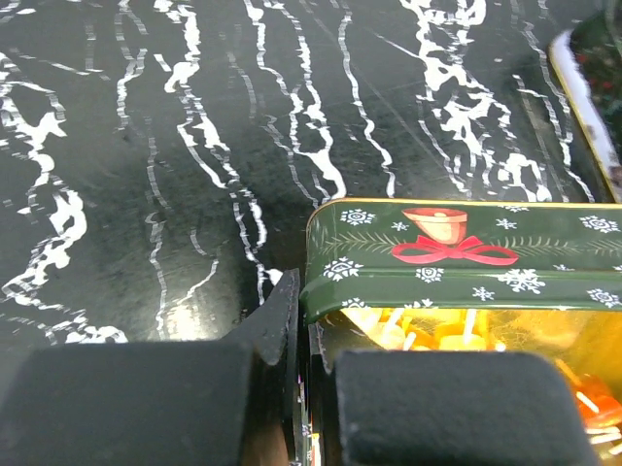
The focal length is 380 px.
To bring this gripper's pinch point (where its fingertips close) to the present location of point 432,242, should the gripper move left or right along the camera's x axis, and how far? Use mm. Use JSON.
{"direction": "right", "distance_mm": 38}

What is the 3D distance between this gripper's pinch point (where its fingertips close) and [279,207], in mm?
92

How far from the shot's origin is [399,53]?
0.808 feet

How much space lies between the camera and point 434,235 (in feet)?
0.383

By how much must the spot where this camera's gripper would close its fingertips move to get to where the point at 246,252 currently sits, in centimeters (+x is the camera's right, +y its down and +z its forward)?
(-3.8, -0.9, 7.8)

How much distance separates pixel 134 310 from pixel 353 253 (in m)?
0.157

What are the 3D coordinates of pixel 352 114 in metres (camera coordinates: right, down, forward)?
(0.025, -0.078, 0.240)

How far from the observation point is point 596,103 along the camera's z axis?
0.254 meters

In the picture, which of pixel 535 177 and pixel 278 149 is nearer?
pixel 278 149

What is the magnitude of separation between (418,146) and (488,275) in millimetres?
162

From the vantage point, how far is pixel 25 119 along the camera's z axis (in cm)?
20.6

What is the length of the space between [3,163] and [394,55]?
0.238 metres

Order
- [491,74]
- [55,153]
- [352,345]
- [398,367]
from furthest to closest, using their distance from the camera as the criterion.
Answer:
[491,74], [55,153], [352,345], [398,367]

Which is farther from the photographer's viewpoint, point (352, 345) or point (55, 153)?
point (55, 153)

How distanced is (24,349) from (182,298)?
195 millimetres

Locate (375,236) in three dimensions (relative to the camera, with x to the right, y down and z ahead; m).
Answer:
(0.020, 0.000, 0.119)

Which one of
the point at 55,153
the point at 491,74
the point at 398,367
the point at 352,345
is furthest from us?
the point at 491,74

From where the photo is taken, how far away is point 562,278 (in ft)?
0.343

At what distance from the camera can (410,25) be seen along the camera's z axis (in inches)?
9.76

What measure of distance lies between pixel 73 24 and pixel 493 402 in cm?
26.8

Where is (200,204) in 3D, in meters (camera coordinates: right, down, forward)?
(-0.066, -0.019, 0.223)

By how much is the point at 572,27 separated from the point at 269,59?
0.728 feet

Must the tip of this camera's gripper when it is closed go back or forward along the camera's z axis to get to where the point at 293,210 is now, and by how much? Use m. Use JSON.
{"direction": "forward", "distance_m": 0.084}

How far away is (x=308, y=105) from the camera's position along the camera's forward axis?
0.235 m

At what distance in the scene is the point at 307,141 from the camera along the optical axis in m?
0.235

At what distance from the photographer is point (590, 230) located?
0.401ft
